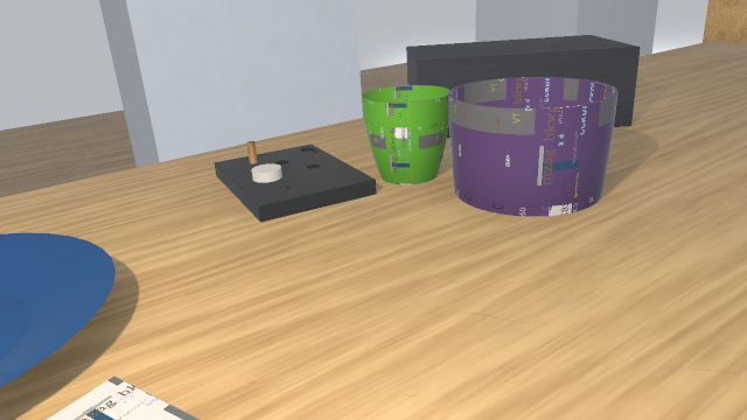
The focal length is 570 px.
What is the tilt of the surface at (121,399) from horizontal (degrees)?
0
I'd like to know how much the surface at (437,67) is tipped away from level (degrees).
89
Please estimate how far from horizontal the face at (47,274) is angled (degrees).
23
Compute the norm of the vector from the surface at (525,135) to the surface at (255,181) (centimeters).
23
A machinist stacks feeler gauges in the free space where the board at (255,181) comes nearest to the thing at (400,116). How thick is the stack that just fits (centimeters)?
2
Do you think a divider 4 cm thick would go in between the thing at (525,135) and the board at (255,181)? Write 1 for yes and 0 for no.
1
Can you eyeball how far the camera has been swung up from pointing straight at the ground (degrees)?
68
